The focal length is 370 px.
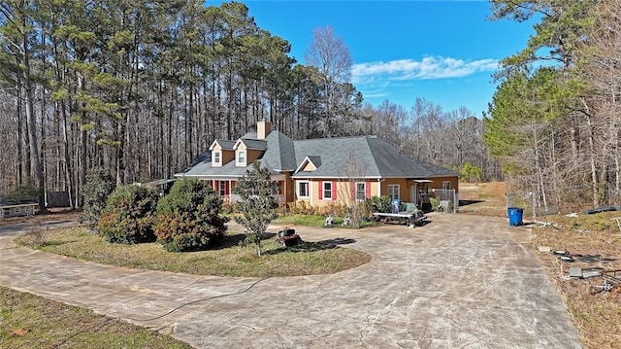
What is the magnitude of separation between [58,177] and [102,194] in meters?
25.2

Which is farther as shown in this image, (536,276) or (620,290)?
(536,276)

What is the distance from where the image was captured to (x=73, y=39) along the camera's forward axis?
23984mm

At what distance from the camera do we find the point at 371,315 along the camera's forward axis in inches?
271

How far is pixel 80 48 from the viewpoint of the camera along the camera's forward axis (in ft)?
83.1

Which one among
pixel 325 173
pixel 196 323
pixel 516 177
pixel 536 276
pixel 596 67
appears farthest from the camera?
pixel 516 177

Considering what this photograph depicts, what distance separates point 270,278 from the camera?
9.45m

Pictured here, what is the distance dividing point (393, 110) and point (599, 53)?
56.3m

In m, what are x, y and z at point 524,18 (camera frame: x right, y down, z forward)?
(12.10, -8.78, 20.64)

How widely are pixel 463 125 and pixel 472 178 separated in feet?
57.5

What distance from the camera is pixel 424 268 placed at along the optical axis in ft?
33.5

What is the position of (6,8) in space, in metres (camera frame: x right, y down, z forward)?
(-19.16, -10.45, 23.00)

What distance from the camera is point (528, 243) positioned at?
1343 centimetres

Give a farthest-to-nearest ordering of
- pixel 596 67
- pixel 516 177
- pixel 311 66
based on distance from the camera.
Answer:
pixel 311 66 > pixel 516 177 > pixel 596 67

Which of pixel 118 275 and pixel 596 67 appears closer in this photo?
pixel 118 275

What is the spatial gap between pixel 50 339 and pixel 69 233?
41.1 ft

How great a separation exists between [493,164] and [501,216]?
42.2 meters

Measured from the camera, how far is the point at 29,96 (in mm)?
23672

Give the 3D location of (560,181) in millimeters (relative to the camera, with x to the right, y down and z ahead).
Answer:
(13622, 370, 19906)

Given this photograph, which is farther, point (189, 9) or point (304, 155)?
point (189, 9)

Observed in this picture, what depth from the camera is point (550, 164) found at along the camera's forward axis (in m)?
21.1

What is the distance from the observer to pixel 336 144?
25.8m

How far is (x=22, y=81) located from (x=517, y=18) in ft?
103
